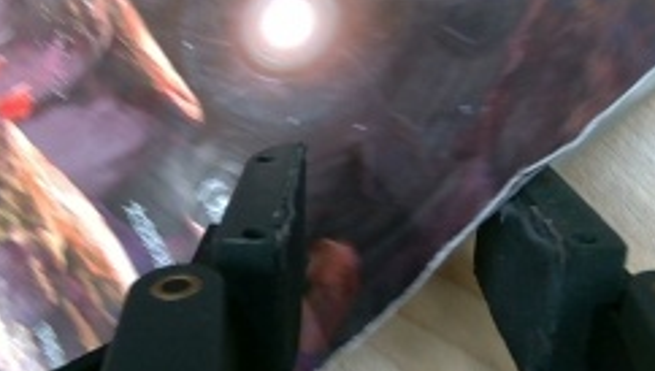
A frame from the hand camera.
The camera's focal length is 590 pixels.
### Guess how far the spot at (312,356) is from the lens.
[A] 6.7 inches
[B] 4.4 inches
B

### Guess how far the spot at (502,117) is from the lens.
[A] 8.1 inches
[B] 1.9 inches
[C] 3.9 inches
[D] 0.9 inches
C

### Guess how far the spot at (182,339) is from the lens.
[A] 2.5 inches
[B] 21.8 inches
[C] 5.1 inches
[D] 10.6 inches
A

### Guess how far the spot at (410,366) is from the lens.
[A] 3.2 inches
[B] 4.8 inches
B

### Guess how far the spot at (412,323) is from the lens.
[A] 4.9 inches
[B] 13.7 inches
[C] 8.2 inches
A

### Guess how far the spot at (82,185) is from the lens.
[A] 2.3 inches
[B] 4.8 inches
B

